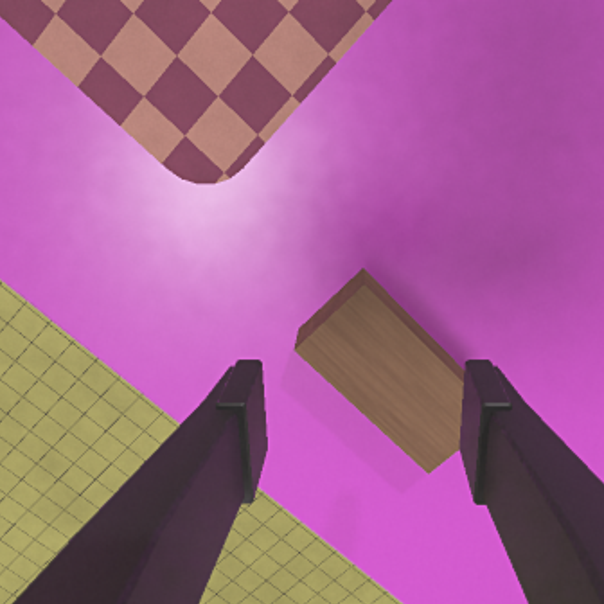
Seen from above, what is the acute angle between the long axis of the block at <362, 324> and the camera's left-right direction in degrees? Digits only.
44
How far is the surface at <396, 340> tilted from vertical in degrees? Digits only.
90
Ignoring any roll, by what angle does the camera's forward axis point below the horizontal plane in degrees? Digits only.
72
